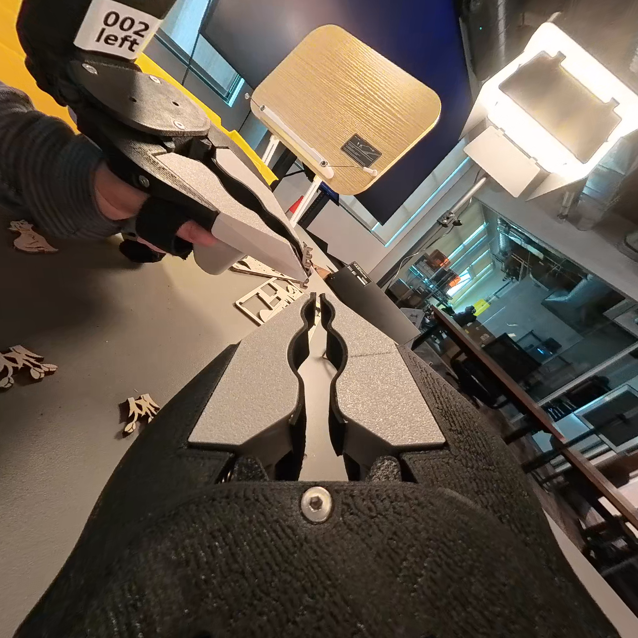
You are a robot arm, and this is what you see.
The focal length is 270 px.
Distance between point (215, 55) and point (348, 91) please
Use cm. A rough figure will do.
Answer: 252 centimeters
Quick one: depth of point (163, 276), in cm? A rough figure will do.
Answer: 23 centimeters
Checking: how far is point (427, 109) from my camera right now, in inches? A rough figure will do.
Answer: 18 inches
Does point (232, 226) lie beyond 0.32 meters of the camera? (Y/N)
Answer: N
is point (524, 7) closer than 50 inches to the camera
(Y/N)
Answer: N
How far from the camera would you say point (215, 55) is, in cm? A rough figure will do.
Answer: 215 centimeters
